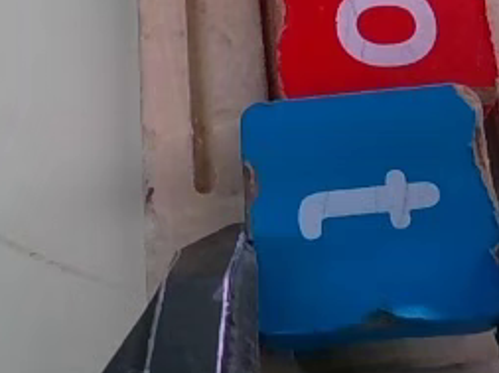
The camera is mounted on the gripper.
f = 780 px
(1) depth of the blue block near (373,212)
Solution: about 9.5 centimetres
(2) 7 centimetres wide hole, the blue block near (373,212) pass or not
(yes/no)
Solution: yes
